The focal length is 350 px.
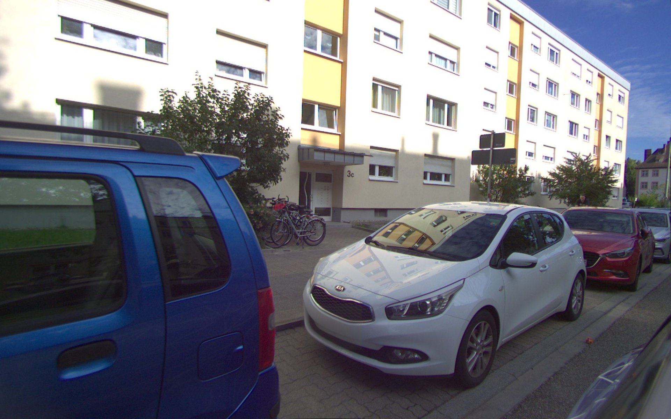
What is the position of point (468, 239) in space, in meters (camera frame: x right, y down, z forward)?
(1.81, 0.43, 4.55)

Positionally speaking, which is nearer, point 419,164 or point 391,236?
point 391,236

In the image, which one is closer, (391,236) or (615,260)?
(391,236)

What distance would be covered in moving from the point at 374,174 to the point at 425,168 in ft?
9.93

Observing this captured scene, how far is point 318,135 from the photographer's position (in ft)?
43.6

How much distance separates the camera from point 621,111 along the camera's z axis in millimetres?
40427

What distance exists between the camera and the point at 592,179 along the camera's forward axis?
25.4m

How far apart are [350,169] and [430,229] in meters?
8.93

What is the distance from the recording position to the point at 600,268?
6096 mm

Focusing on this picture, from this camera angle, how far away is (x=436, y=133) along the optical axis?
16859 mm

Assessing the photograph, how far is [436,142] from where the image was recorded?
16.9 meters

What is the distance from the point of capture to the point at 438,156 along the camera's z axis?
17.3 metres

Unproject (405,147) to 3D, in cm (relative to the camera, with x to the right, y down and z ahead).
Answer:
(335, -253, 1563)

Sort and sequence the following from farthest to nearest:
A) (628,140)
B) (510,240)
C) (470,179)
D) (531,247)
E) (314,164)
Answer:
(628,140), (470,179), (314,164), (531,247), (510,240)

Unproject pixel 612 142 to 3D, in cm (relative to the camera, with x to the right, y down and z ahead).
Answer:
(3197, -692, 3942)

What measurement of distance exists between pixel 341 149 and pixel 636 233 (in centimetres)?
935

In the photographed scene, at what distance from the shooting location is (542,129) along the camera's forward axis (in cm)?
2889

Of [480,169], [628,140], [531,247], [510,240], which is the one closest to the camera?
[510,240]

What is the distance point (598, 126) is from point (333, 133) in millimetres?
36165

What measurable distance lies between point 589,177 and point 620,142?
21.8m

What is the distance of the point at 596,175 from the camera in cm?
2551

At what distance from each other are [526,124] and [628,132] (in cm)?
2561
